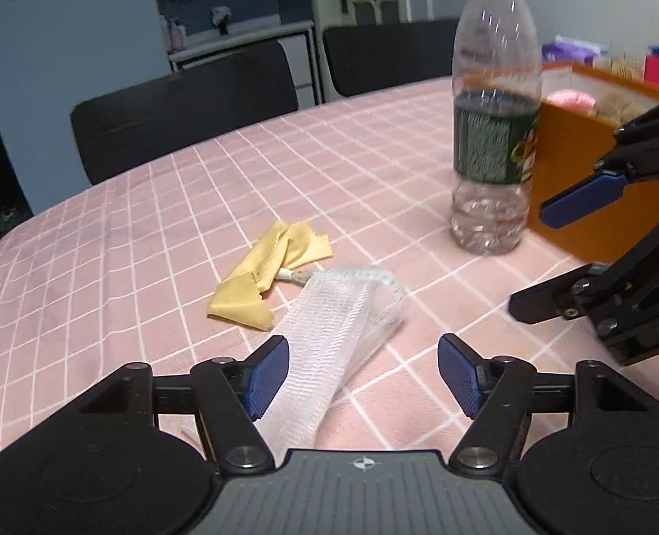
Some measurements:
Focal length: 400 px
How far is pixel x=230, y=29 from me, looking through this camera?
~1.966 m.
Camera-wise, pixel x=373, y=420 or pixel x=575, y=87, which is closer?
Pixel x=373, y=420.
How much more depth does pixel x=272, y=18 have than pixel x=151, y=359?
~1.796 m.
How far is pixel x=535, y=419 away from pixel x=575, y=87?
~0.398 m.
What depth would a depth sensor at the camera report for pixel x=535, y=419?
~0.173 m.
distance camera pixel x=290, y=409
~0.186 m.
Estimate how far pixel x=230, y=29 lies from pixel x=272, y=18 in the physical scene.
~0.276 m.
